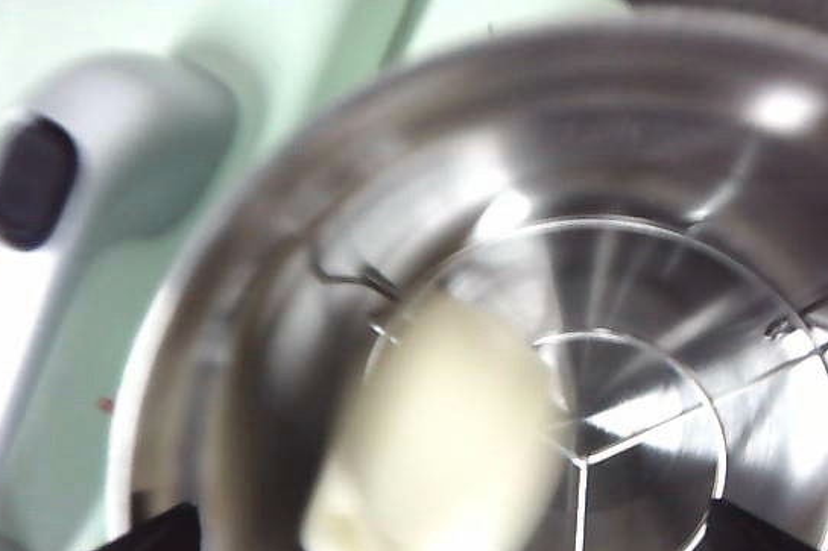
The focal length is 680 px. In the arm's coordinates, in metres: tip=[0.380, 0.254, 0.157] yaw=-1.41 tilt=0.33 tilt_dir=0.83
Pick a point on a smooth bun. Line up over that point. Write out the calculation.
Smooth bun: at (433, 460)
Going straight down, the gripper lands at: (456, 523)
Error right in the picture ≈ -0.004 m
Error up in the picture ≈ 0.012 m
Picture right, in the arm's axes = (cos(yaw), sin(yaw)) = (cos(-1.41), sin(-1.41)) = (0.160, -0.987)
Picture up, in the arm's axes = (-sin(yaw), cos(yaw)) = (0.987, 0.160)
Move = error right × picture right + error up × picture up = -0.004 × (0.160, -0.987) + 0.012 × (0.987, 0.160) = (0.011, 0.006) m
New position = tip + move = (0.380, 0.254) + (0.011, 0.006) = (0.391, 0.260) m
Length of the move = √(0.011² + 0.006²) = 0.013 m
Lined up before the move (within 0.02 m)? 0.013 < 0.02, so yes
